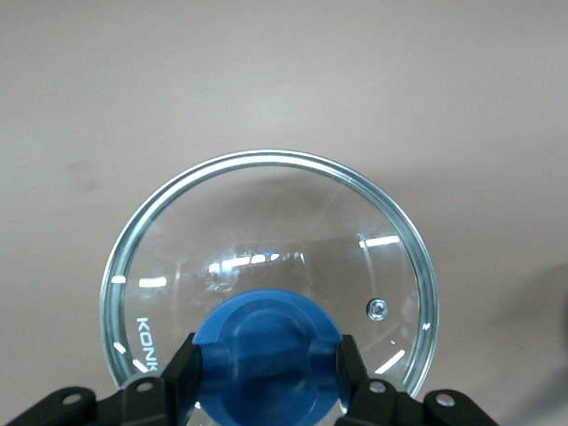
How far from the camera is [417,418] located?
0.342 ft

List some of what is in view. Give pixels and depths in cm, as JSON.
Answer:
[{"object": "blue knob", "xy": [267, 363], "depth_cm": 13.9}]

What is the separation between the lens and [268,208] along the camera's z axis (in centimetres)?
30.3

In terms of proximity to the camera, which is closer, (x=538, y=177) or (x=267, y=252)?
(x=267, y=252)

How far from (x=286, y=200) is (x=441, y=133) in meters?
0.157

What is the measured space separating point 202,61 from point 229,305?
0.800ft

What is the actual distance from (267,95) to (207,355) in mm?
244

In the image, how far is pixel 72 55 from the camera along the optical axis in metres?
0.317

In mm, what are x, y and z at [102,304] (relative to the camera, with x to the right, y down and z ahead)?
(-93, 47, 190)

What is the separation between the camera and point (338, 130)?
0.328m

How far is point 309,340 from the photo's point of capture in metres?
0.142

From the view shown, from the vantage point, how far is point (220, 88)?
0.322 m

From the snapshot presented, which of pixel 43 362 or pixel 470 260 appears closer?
pixel 470 260

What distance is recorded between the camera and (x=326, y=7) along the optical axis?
1.007 feet

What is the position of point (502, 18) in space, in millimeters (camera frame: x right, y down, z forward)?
(189, -168, 307)

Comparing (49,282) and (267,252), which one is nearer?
(267,252)

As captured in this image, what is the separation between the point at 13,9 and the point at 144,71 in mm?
115

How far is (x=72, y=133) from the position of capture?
1.086 ft
